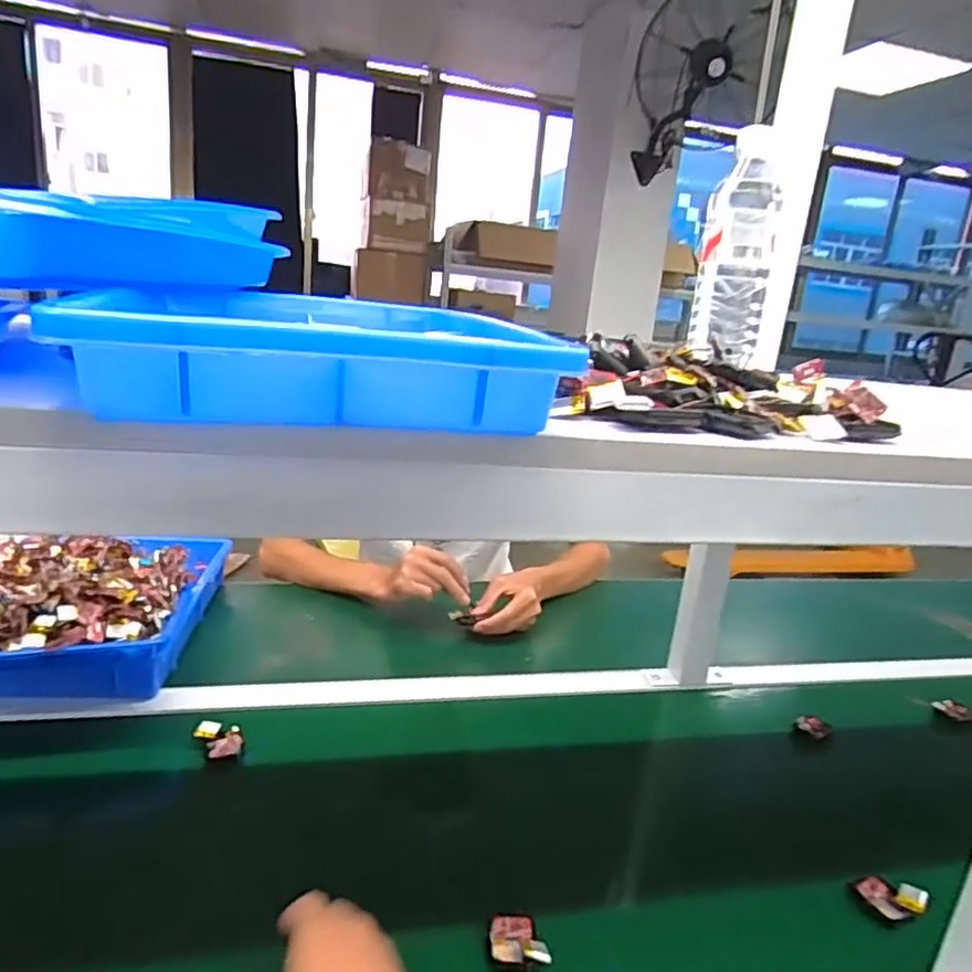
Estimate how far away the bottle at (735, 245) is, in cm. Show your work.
Edges: (764, 124), (730, 361)
Actual size ≈ 22.5 cm
Apparent size = √((764 - 730)² + (361 - 124)²) = 239 px
Focal length ≈ 690 px
Depth = focal length · actual size / apparent size = 690 · 22.5 / 239 = 65.0 cm
